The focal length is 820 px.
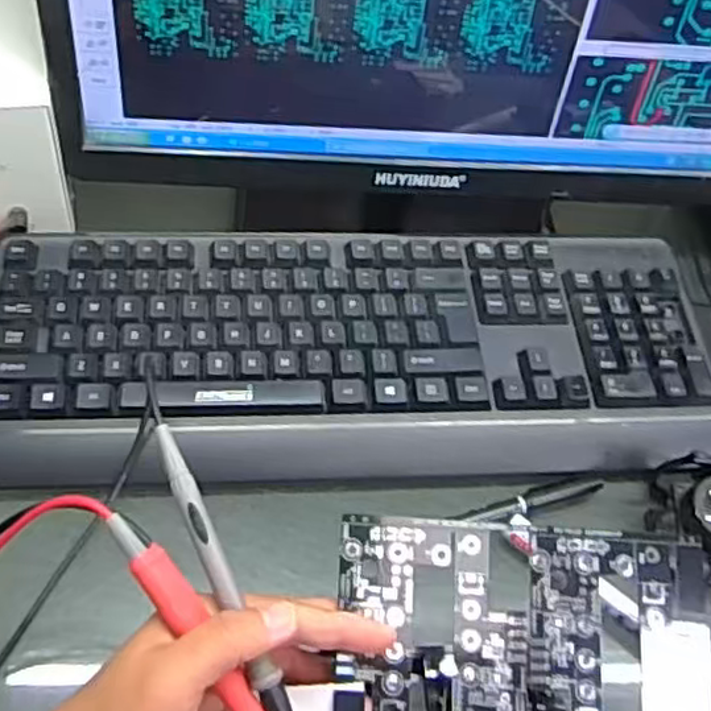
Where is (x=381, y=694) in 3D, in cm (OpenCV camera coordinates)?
(1.0, 14.1, 35.0)

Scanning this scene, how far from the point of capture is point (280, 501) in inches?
17.79

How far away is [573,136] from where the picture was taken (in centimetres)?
50.2

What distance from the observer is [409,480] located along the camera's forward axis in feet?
1.554

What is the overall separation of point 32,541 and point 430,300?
0.865 ft

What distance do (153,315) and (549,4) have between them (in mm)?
280

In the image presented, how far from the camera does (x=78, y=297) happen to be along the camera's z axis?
1.539 feet

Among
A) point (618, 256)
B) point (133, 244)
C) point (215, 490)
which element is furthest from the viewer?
point (618, 256)

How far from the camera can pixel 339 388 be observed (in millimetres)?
467

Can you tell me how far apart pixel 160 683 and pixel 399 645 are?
0.106 meters

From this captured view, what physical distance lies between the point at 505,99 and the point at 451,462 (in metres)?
0.460

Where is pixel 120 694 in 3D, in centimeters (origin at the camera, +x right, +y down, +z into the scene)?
(-8.6, 12.3, 29.9)

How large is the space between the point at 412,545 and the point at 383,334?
0.512 ft

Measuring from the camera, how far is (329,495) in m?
0.462

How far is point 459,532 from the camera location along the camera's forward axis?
370mm

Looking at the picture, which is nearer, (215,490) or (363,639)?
(363,639)

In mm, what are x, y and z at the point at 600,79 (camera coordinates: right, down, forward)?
(141, -160, 479)

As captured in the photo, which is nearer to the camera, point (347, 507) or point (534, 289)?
point (347, 507)

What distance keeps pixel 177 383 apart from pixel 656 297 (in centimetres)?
30.4

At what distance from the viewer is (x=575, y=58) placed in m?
0.467

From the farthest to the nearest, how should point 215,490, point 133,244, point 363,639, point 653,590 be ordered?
1. point 133,244
2. point 215,490
3. point 653,590
4. point 363,639

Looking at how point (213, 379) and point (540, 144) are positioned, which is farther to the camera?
point (540, 144)

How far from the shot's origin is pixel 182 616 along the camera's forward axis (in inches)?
12.48
